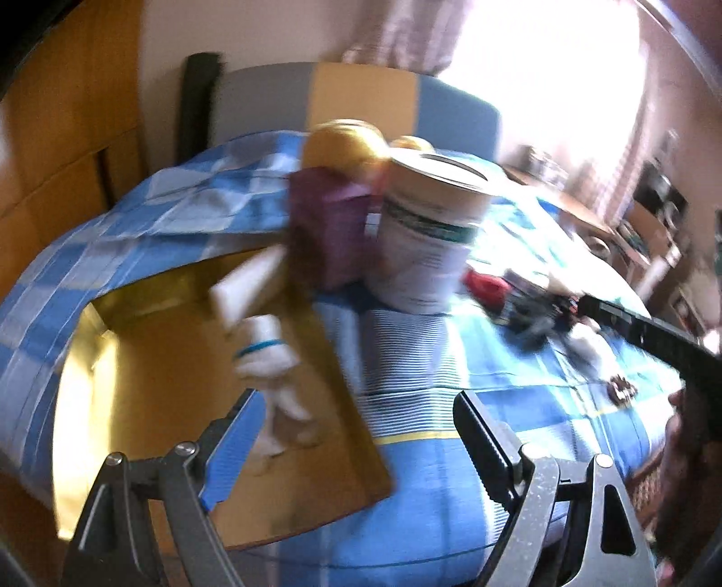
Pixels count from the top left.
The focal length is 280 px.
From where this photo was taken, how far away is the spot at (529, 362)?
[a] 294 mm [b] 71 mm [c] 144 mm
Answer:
a
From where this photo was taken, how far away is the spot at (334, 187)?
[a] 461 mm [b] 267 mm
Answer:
b
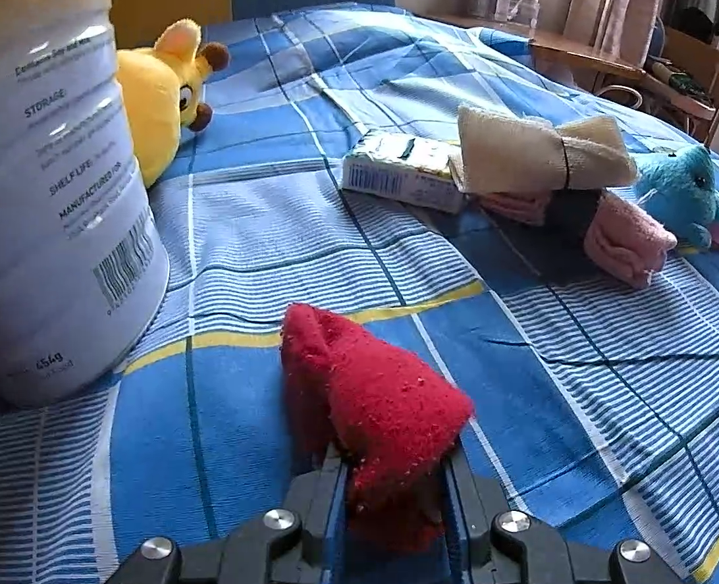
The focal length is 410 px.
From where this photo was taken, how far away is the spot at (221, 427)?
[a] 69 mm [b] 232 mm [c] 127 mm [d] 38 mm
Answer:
c
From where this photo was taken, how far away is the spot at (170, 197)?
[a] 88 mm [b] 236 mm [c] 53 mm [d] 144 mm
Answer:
b
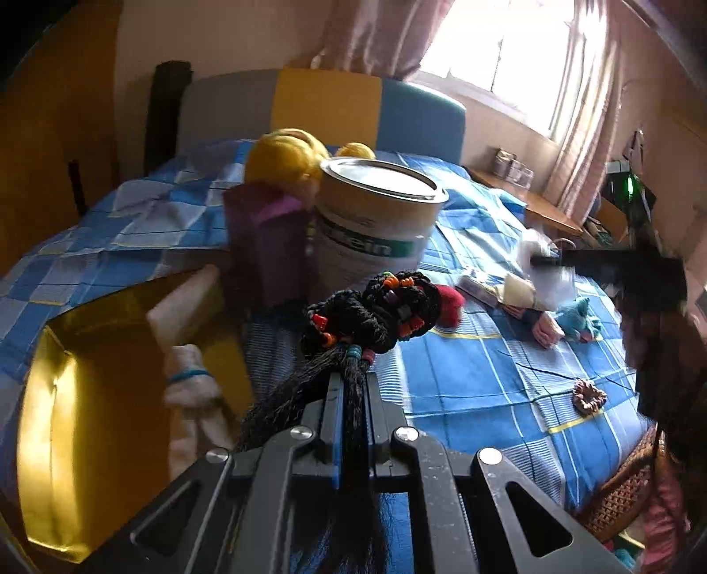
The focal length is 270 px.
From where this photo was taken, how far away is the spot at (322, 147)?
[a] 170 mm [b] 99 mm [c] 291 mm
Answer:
c
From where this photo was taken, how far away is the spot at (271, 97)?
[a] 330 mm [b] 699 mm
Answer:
b
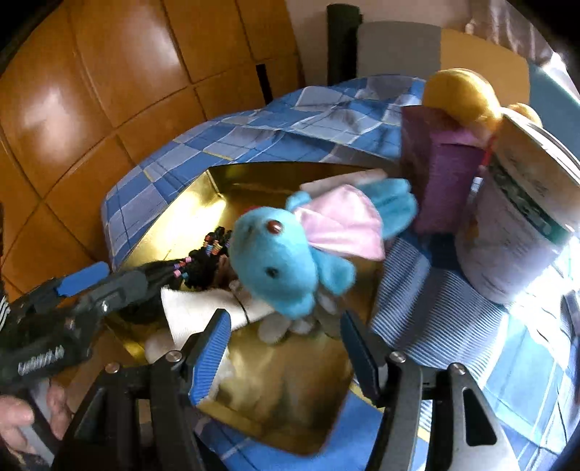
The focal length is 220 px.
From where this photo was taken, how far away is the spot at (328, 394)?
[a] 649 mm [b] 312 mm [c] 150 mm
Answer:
c
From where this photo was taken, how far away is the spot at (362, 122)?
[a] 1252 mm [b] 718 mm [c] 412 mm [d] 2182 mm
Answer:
c
